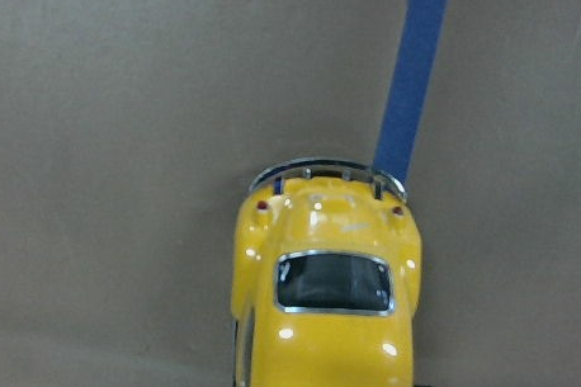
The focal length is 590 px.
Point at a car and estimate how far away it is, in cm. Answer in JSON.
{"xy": [327, 258], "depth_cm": 13.5}
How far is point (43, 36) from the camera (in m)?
0.16
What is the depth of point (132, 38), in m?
0.16
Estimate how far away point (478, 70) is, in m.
0.16
